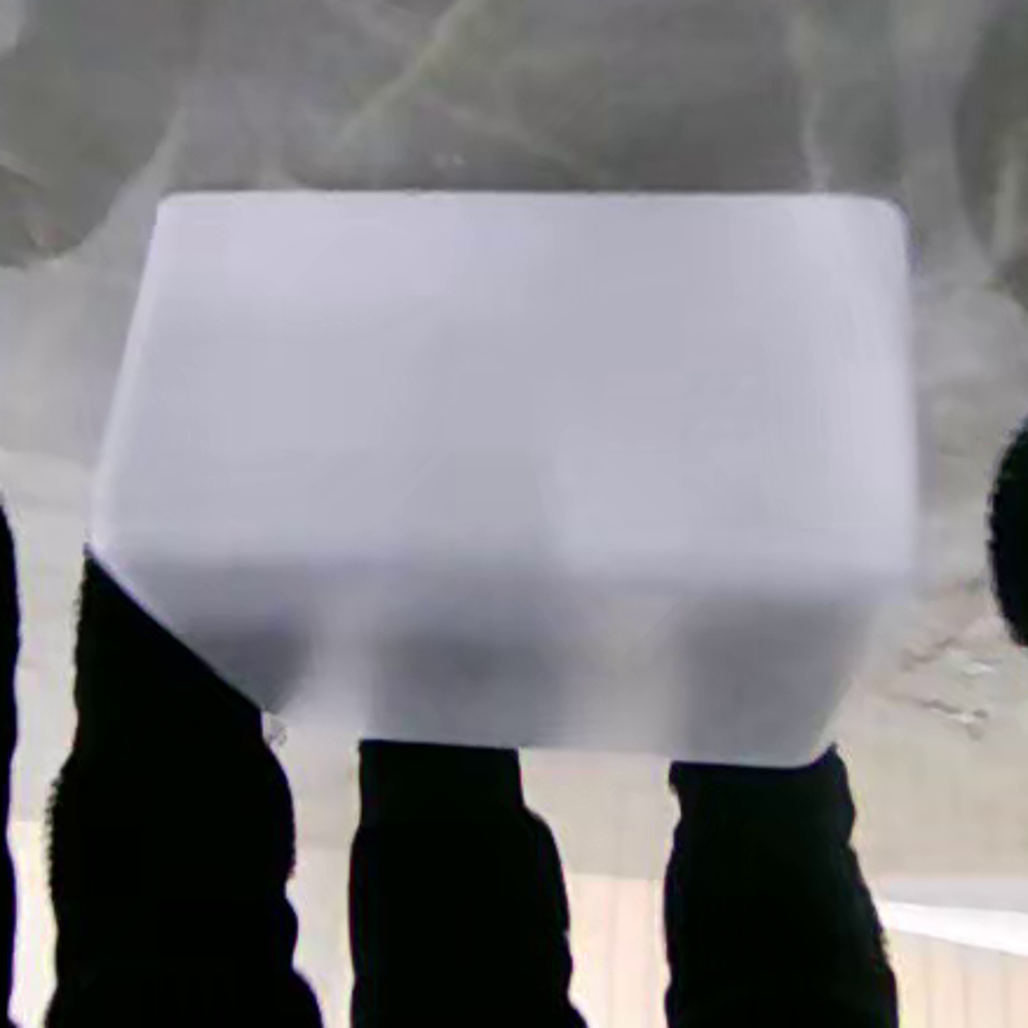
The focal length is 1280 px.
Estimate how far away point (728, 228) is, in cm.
8.5
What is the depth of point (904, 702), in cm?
21.4
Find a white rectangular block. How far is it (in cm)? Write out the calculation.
Location: (505, 479)
Endpoints: (99, 476), (916, 480)
Apparent span = √((916 - 99)² + (480 - 476)²) = 817 px
Real span ≈ 5.3 cm
Depth = focal length × real span / apparent span = 1280 × 5.3 / 817 = 8.3 cm
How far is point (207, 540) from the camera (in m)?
0.08
